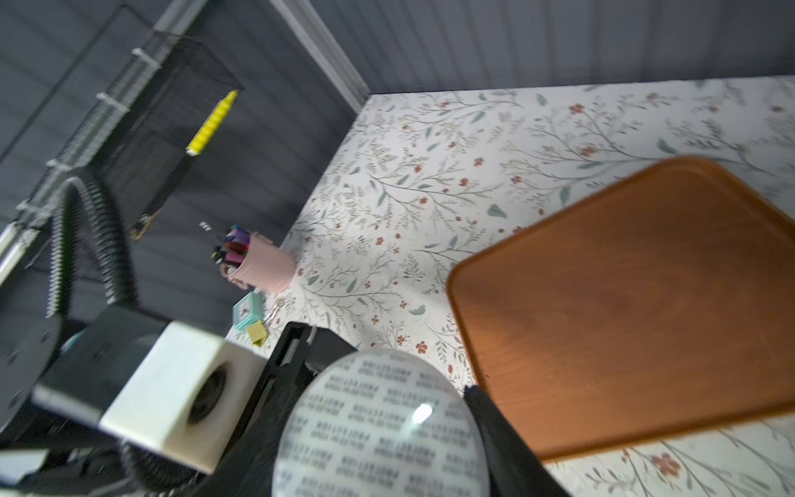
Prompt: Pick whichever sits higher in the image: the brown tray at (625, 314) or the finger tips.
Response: the brown tray at (625, 314)

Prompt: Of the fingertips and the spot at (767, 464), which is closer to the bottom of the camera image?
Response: the spot at (767, 464)

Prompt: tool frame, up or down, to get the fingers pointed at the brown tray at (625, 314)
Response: down

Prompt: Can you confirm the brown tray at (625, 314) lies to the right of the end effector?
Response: yes

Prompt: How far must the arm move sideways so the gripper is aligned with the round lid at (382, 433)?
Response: left by 0.1 cm

